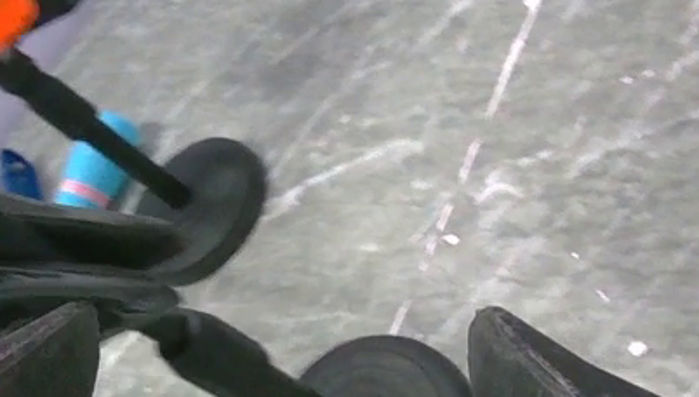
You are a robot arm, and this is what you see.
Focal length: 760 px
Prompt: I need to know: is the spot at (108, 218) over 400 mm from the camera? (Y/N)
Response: N.

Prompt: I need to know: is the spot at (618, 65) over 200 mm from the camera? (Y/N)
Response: Y.

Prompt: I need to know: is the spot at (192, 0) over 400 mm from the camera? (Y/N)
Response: Y.

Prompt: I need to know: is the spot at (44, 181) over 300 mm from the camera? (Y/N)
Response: Y.

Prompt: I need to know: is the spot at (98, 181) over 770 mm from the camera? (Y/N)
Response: N.

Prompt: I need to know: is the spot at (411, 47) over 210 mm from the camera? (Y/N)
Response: Y.

